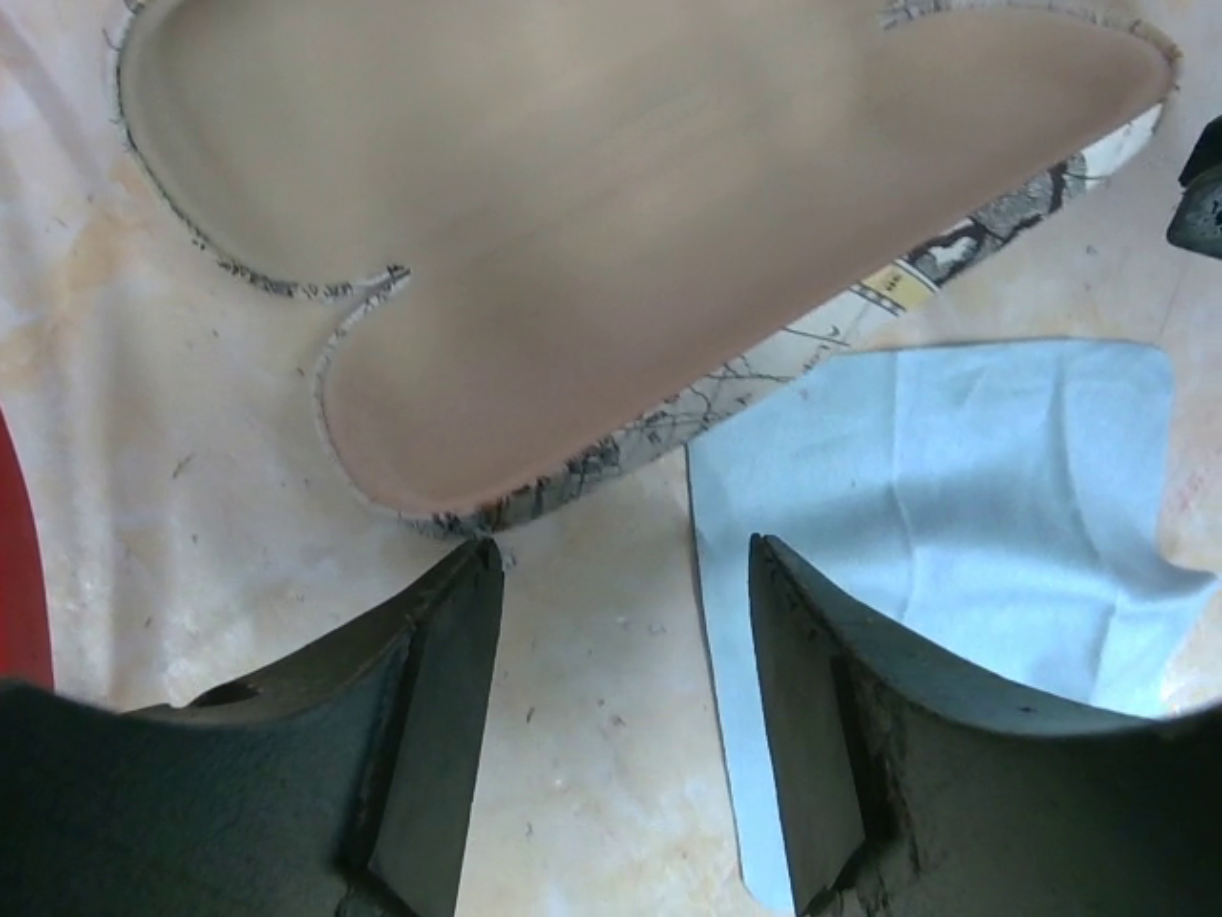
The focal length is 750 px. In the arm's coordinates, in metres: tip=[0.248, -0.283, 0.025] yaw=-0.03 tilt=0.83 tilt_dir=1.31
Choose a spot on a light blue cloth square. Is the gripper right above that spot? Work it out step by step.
Light blue cloth square: pixel (955, 497)
Where the gripper would land: (612, 544)
Gap right in the picture ~ 0.087 m
Gap up in the picture ~ 0.008 m
Picture right, in the arm's axes = (cos(yaw), sin(yaw)) = (cos(-0.03), sin(-0.03)) = (1.000, -0.030)
Picture up, in the arm's axes = (-sin(yaw), cos(yaw)) = (0.030, 1.000)
Move = gap right * picture right + gap up * picture up = 0.087 * (1.000, -0.030) + 0.008 * (0.030, 1.000) = (0.087, 0.005) m
Goal = tip + move = (0.248, -0.283) + (0.087, 0.005) = (0.335, -0.278) m
Distance to move = sqrt(0.087**2 + 0.005**2) = 0.087 m
Lined up (within 0.02 m)? 0.087 >= 0.02, so no
